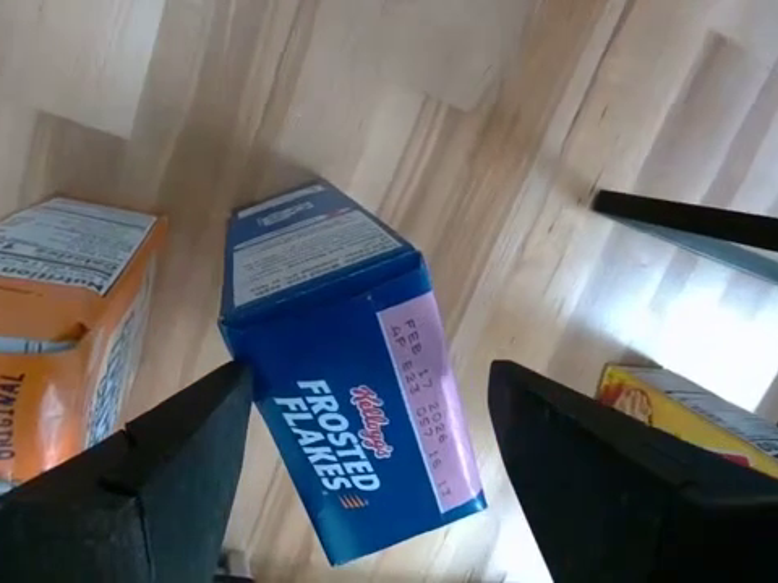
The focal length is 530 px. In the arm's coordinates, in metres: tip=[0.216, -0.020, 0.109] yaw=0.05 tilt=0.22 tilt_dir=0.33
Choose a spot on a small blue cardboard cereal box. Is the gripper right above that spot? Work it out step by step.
Small blue cardboard cereal box: pixel (331, 318)
Where the gripper would land: (370, 374)
Offset right in the picture ≈ -0.008 m
Offset up in the picture ≈ 0.012 m
Picture right, in the arm's axes = (cos(yaw), sin(yaw)) = (cos(0.05), sin(0.05)) = (0.999, 0.050)
Picture up, in the arm's axes = (-sin(yaw), cos(yaw)) = (-0.050, 0.999)
Move = offset right · picture right + offset up · picture up = -0.008 · (0.999, 0.050) + 0.012 · (-0.050, 0.999) = (-0.009, 0.012) m
Target = tip + move = (0.216, -0.020) + (-0.009, 0.012) = (0.207, -0.008) m
Length of the move = √((-0.009)² + 0.012²) = 0.015 m
Lined up (within 0.02 m)? 0.015 < 0.02, so yes
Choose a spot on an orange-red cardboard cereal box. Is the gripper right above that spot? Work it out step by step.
Orange-red cardboard cereal box: pixel (647, 394)
Where the gripper would land: (370, 374)
Offset right in the picture ≈ 0.174 m
Offset up in the picture ≈ -0.074 m
Picture right, in the arm's axes = (cos(yaw), sin(yaw)) = (cos(0.05), sin(0.05)) = (0.999, 0.050)
Picture up, in the arm's axes = (-sin(yaw), cos(yaw)) = (-0.050, 0.999)
Move = offset right · picture right + offset up · picture up = 0.174 · (0.999, 0.050) + (-0.074) · (-0.050, 0.999) = (0.178, -0.065) m
Target = tip + move = (0.216, -0.020) + (0.178, -0.065) = (0.394, -0.085) m
Length of the move = √(0.178² + (-0.065)²) = 0.189 m
Lined up (within 0.02 m)? 0.189 ≥ 0.02, so no
